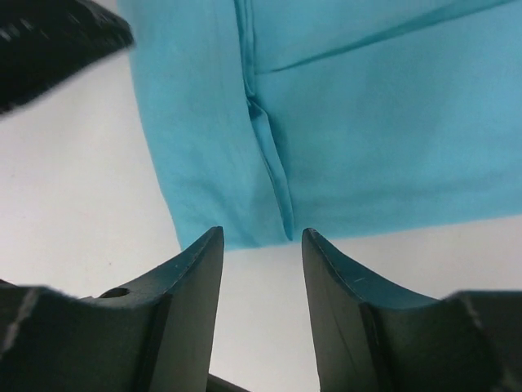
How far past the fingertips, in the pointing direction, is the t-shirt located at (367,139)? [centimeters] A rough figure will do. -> 7 centimeters
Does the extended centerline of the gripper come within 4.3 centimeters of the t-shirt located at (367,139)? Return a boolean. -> False
